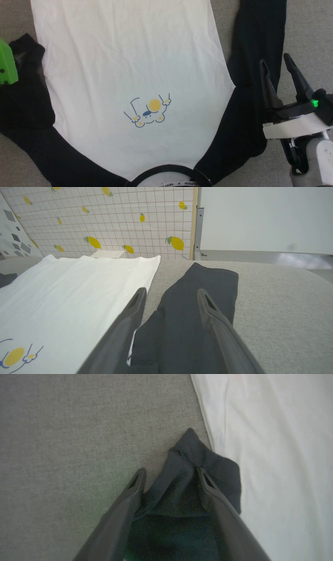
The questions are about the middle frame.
Range to the spot at [40, 333]? Roughly is fine.
=> approximately 178mm
In three-dimensional space, how far apart are the spot at [227, 232] and the spot at [180, 271]? Roughly is fine.
=> approximately 761mm
Could you estimate how far the spot at [187, 308] is from the camera? Roughly is fine.
=> approximately 198mm
Please compute the straight-line distance between the spot at [287, 312] and the spot at [187, 308]. Roughly is fine.
=> approximately 152mm
Does the spot at [117, 214] fall at a range of less than 2000mm from the camera? True or false?
=> true
